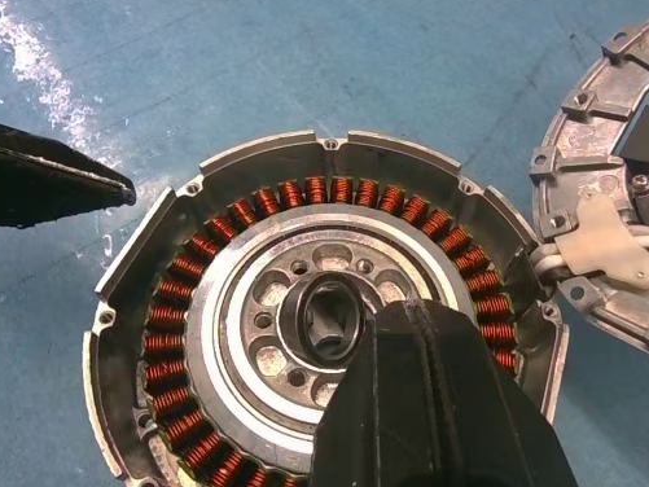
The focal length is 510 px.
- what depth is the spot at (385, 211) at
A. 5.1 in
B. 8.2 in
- A
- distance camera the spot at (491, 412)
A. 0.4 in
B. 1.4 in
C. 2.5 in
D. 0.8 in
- C
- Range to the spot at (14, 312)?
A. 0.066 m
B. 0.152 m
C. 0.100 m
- B
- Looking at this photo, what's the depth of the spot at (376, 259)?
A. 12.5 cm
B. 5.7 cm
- A
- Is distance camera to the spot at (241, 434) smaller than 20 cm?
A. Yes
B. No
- A
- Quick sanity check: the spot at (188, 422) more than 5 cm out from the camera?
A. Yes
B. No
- A
